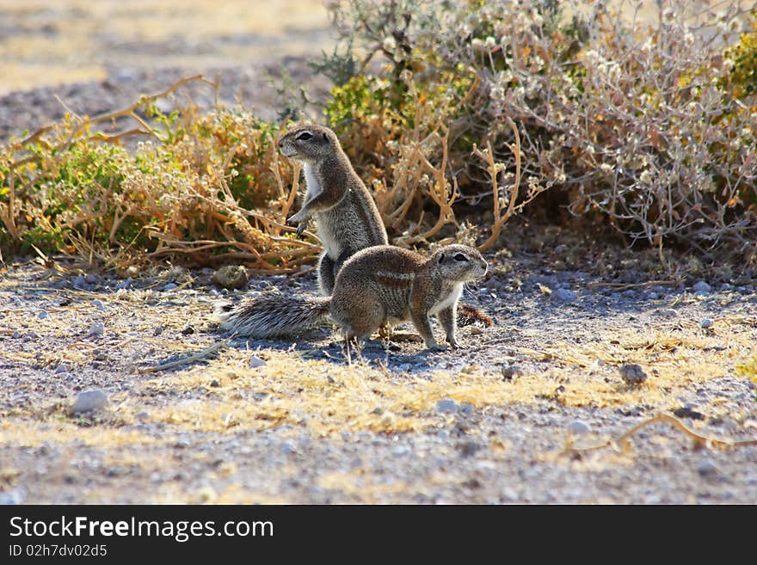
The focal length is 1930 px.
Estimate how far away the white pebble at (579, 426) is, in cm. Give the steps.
Endpoints: (568, 427), (590, 427)
Physical size ≈ 11.0 cm
Apparent size = 590 - 568 = 22 px
Distance from the camera = focal length × physical size / apparent size = 1930 × 11.0 / 22 = 965.0 cm
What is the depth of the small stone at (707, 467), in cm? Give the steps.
Endpoints: (695, 468), (718, 469)
Physical size ≈ 9.8 cm
Apparent size = √((718 - 695)² + (469 - 468)²) = 23 px
Distance from the camera = focal length × physical size / apparent size = 1930 × 9.8 / 23 = 822.3 cm
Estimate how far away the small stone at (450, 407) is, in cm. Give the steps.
Endpoints: (435, 407), (461, 407)
Physical size ≈ 13.7 cm
Apparent size = 461 - 435 = 26 px
Distance from the camera = focal length × physical size / apparent size = 1930 × 13.7 / 26 = 1017.0 cm
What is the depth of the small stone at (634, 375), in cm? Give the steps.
Endpoints: (619, 374), (647, 374)
Physical size ≈ 15.2 cm
Apparent size = 647 - 619 = 28 px
Distance from the camera = focal length × physical size / apparent size = 1930 × 15.2 / 28 = 1047.7 cm
